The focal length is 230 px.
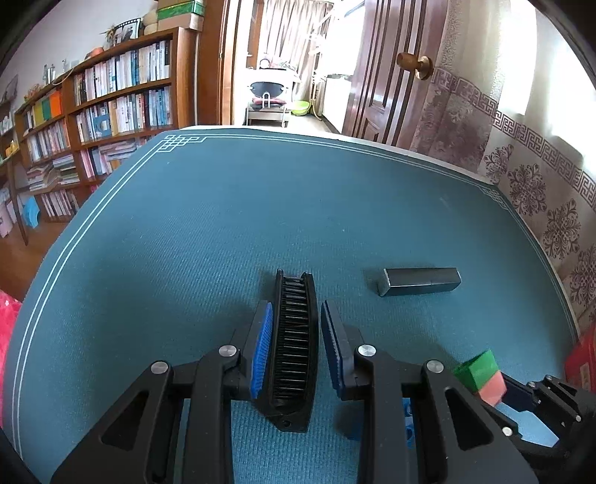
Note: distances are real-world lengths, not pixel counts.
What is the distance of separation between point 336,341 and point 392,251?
140 mm

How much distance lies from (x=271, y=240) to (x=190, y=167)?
166 millimetres

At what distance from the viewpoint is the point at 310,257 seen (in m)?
0.183

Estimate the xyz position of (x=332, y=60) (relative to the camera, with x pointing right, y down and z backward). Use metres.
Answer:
(0.688, -3.421, -3.060)

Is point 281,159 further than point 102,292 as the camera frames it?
Yes

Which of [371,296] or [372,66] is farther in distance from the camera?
[372,66]

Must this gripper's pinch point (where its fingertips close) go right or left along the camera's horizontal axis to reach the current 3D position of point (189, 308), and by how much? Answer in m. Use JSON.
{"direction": "left", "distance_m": 0.071}

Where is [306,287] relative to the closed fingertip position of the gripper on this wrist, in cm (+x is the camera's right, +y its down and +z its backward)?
(0.8, -1.0, -1.2)

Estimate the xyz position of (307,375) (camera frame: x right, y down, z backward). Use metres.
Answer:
(0.006, 0.063, -0.102)

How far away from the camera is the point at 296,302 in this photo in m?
0.135

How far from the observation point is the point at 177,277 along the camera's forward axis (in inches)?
6.09

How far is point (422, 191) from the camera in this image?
11.40 inches

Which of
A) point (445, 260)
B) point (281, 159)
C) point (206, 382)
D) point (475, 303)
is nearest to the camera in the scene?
point (206, 382)

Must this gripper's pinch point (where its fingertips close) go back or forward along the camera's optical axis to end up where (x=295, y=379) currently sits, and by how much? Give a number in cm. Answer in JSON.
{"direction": "back", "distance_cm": 3.0}

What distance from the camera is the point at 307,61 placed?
10.999ft

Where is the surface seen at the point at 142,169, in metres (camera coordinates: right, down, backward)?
(-0.211, -0.110, -0.253)

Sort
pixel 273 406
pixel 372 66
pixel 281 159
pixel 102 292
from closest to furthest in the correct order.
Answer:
pixel 273 406, pixel 102 292, pixel 281 159, pixel 372 66

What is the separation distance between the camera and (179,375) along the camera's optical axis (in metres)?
0.066

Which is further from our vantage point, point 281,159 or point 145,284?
point 281,159

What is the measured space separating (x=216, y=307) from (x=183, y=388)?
84 millimetres

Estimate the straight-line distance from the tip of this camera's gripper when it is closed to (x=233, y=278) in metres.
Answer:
0.055

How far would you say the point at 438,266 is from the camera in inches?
7.61

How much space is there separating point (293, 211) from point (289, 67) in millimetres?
4791

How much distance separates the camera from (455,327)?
0.149m

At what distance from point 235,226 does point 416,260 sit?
0.558ft

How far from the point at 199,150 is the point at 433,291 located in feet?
1.113

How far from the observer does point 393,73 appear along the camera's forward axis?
0.543 m
